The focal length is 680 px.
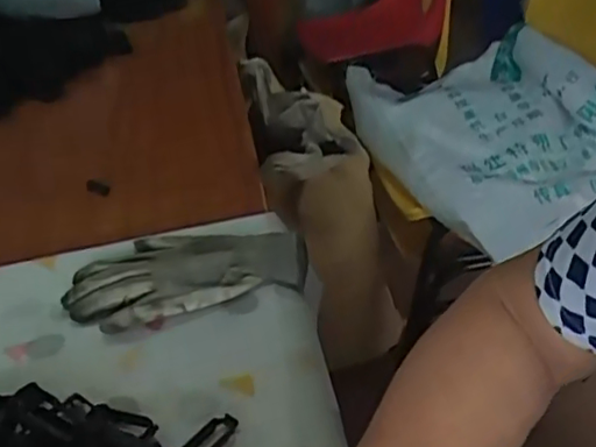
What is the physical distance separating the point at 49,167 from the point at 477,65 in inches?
31.39

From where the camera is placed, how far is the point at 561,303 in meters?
0.351

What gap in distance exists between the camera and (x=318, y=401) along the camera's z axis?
51.5 cm

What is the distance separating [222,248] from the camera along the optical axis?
25.02 inches

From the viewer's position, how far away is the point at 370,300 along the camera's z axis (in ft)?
4.044

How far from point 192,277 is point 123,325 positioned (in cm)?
7.1

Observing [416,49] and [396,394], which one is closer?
[396,394]

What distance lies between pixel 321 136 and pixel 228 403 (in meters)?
0.617

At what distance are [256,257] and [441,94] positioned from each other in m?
0.641

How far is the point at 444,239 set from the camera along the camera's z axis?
3.390 ft

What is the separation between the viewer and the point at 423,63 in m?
1.550

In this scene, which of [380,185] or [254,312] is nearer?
[254,312]

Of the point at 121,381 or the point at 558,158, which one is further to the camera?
the point at 558,158

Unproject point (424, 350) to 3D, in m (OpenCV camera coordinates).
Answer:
(0.072, 0.072, 0.388)

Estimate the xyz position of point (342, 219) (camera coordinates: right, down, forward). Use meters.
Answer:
(0.069, -0.006, 1.051)

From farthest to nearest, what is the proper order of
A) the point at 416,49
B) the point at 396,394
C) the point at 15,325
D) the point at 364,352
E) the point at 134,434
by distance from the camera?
the point at 416,49
the point at 364,352
the point at 15,325
the point at 134,434
the point at 396,394

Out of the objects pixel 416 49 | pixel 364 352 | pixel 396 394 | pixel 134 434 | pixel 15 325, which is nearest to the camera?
pixel 396 394

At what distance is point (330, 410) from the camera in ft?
1.676

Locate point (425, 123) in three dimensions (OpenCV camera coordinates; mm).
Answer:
(204, -159, 1093)

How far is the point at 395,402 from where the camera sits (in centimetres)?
35.8

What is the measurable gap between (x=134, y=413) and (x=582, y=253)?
327 mm

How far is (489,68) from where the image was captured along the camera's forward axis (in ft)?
4.130

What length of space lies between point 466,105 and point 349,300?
376 mm
